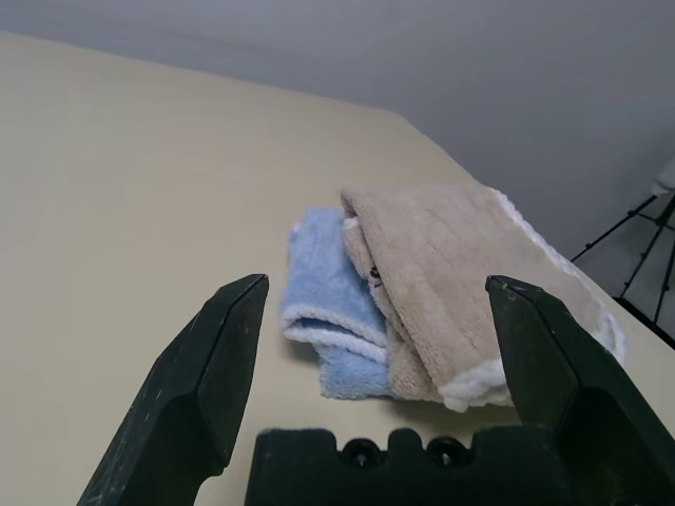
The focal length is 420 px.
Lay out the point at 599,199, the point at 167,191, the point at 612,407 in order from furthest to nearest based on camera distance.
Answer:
the point at 599,199 → the point at 167,191 → the point at 612,407

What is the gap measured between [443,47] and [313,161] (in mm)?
898

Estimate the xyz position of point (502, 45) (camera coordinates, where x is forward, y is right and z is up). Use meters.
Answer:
(1.242, 0.515, 0.631)

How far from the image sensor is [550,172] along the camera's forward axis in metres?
1.54

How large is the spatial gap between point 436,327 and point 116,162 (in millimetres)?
368

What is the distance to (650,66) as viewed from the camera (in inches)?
53.52

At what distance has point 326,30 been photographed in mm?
1140

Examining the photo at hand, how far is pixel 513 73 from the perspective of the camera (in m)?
1.30

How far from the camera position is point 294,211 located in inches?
15.90

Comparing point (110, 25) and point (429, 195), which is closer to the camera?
point (429, 195)

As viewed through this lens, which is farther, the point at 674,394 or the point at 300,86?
the point at 300,86

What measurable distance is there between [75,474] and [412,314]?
14.8 cm

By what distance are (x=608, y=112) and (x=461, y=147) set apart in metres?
0.54

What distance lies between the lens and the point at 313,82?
47.67 inches

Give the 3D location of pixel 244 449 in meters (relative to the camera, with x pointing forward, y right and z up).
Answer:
(0.181, -0.039, -0.086)

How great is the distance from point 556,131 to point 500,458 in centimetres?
164.4

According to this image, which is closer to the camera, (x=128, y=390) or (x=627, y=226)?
(x=128, y=390)

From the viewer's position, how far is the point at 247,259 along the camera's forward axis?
310 millimetres

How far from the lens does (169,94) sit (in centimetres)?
71.9

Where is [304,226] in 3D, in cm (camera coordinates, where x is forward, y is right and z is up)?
(29.3, -2.0, 1.9)

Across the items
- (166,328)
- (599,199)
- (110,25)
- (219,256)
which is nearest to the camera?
(166,328)

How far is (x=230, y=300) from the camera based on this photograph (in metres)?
0.10
